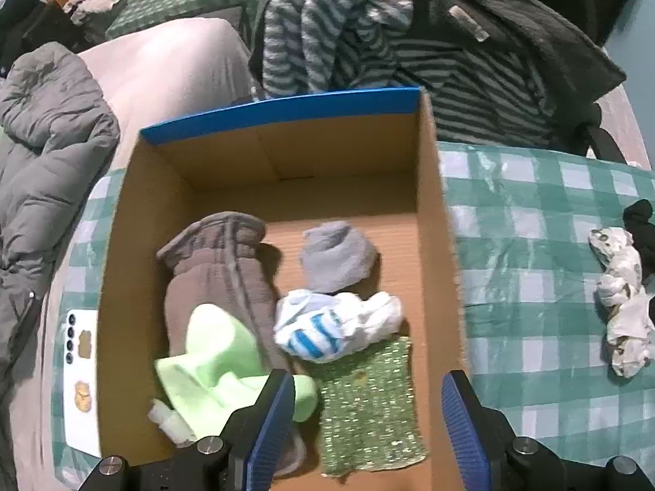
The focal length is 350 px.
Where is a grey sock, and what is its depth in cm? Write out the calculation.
Location: (336, 258)
Opposite edges: (301, 263), (377, 248)
Apparent size = sqrt((377 - 301)^2 + (263 - 248)^2) = 77 px
Physical size: about 6.0 cm
Depth = focal length * physical size / apparent size = 350 * 6.0 / 77 = 27.3 cm
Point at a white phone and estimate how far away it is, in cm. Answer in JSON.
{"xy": [80, 376], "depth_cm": 28.0}
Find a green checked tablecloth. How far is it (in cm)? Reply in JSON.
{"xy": [541, 255], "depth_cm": 29.2}
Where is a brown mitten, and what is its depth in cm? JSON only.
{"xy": [219, 272], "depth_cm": 24.8}
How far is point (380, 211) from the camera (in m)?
0.305
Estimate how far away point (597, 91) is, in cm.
36.5
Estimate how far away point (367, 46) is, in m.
0.393
